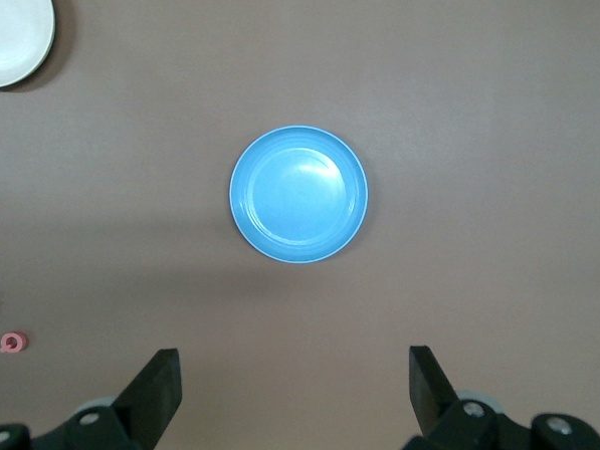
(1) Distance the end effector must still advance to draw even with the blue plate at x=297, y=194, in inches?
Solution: 16.5 inches ahead.
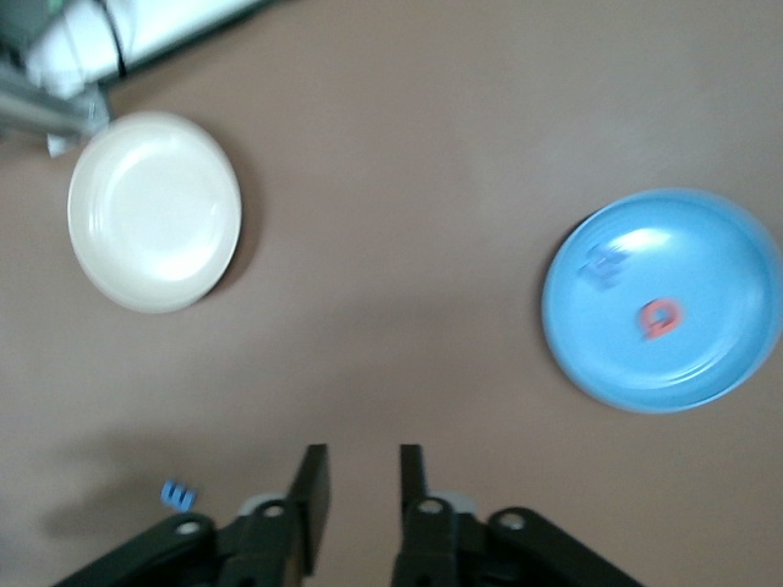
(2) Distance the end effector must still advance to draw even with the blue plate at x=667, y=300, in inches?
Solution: 10.8 inches ahead.
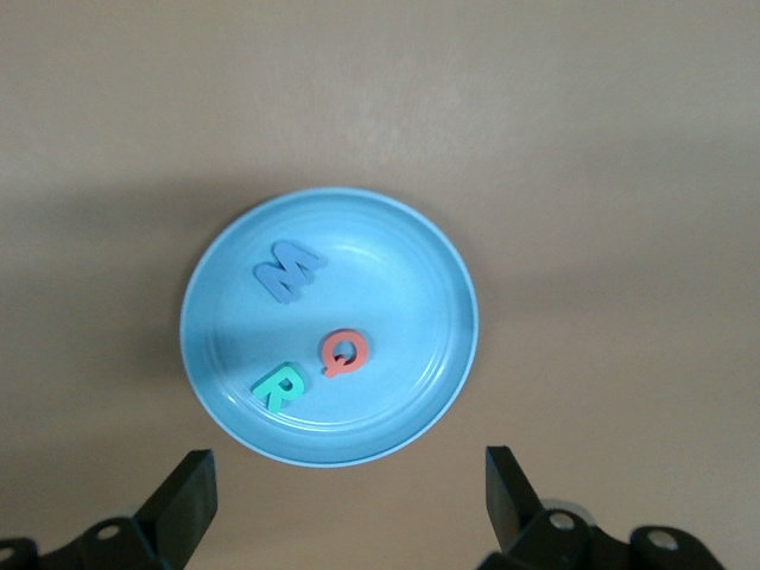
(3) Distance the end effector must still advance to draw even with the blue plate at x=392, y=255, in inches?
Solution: 6.3 inches ahead.
